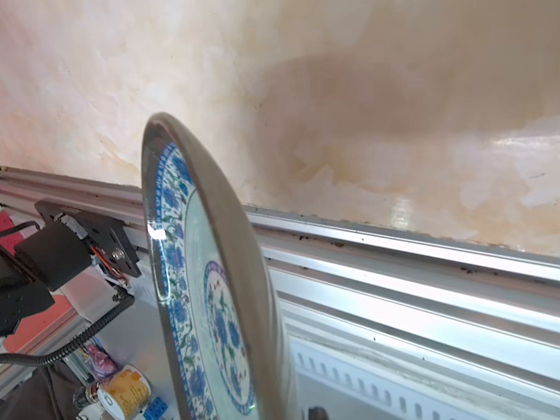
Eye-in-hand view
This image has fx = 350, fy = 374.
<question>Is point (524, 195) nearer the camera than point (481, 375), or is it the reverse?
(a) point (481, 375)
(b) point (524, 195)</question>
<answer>(b) point (524, 195)</answer>
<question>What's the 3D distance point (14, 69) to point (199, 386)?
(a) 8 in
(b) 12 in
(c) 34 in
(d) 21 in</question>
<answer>(b) 12 in</answer>
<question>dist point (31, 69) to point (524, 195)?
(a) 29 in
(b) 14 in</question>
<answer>(b) 14 in</answer>
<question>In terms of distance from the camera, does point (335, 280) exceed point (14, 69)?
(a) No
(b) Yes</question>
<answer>(a) No</answer>
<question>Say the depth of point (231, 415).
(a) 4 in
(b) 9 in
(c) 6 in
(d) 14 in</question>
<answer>(c) 6 in</answer>
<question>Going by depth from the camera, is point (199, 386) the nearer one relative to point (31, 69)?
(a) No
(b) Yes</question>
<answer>(b) Yes</answer>
